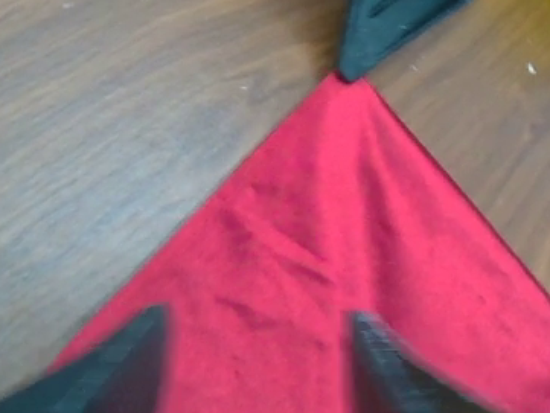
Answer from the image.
Q: Need depth of the spot at (285, 43) from the camera. No need to be exact.
A: About 336 mm.
Q: I need to know: is the spot at (207, 130) over 700 mm from the camera? Write 1 for yes and 0 for no.
A: 0
Q: Is it the spot at (459, 398) or the spot at (182, 142) that's farther from the camera?
A: The spot at (182, 142).
